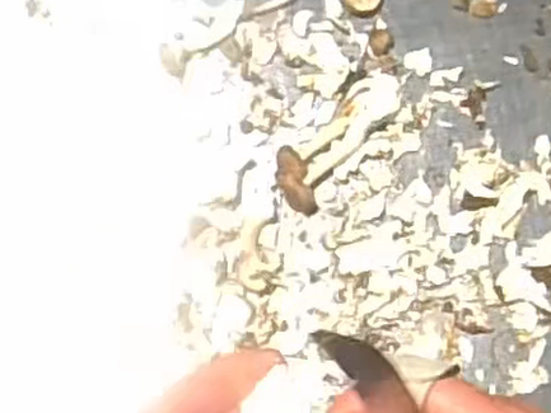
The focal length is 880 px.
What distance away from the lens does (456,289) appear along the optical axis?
61.8 centimetres

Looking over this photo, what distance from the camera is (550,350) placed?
0.62 m

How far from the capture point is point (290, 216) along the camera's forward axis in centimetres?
62.2

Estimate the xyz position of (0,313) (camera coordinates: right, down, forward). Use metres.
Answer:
(-0.190, 0.074, 0.604)

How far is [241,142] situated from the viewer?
2.044 ft

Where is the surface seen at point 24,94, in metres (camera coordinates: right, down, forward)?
(-0.176, -0.078, 0.624)

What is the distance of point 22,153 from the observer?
0.62 meters

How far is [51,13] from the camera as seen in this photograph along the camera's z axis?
0.64 metres

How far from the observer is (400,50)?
2.152 ft

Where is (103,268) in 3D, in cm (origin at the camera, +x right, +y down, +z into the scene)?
(-11.9, 4.4, 60.9)

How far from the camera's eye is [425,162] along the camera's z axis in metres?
0.64

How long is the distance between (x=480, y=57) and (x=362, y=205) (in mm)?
148

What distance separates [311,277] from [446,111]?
0.16 metres

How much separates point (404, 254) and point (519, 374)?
0.388 feet

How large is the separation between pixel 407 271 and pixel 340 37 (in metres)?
0.18

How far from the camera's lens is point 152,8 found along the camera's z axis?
0.65 meters

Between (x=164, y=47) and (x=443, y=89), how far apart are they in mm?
206

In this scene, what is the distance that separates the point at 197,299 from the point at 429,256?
0.17 m
